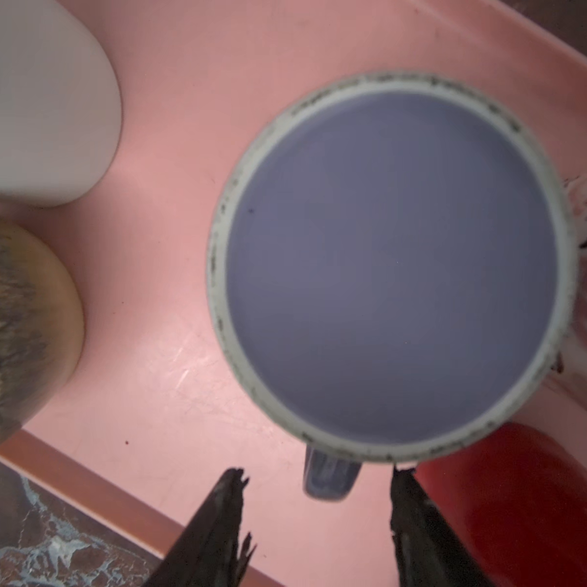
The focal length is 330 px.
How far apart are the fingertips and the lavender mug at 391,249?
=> roughly 2.7 inches
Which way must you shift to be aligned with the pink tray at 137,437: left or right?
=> From what I can see, left.
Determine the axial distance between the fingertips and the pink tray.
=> 2.3 inches ahead.
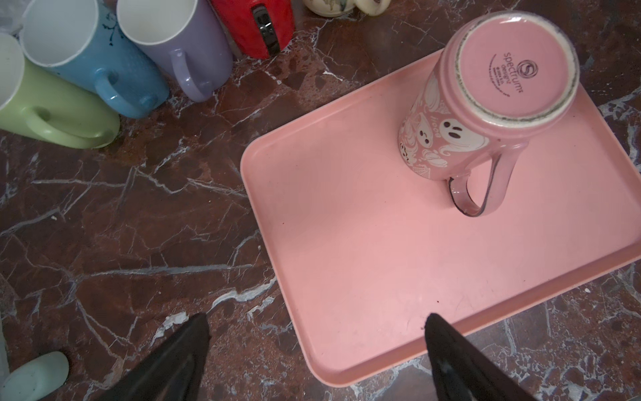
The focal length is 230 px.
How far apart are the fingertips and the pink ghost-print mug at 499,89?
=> roughly 6.9 inches
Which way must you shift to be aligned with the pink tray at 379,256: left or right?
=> From what I can see, right.
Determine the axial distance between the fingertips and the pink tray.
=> 5.2 inches ahead.
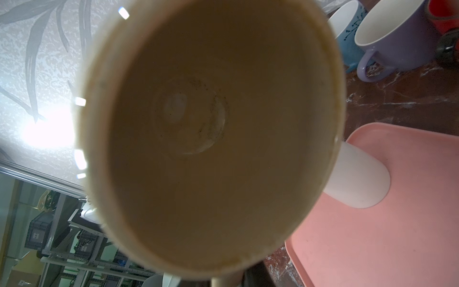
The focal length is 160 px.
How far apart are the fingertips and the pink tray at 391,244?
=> roughly 9.6 inches
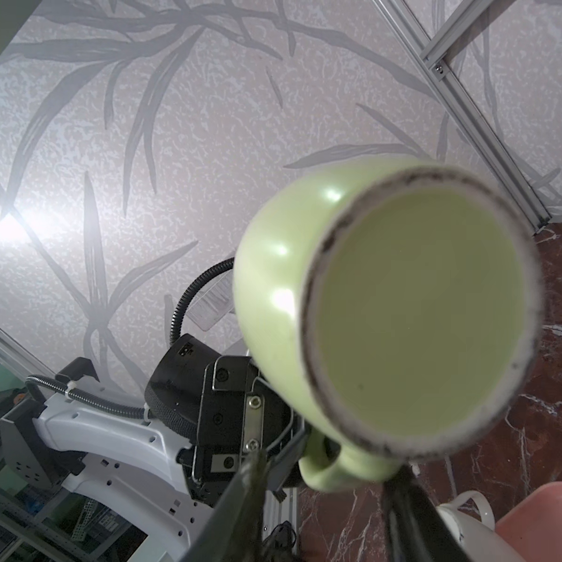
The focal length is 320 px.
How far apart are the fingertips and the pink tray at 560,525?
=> roughly 13.3 inches
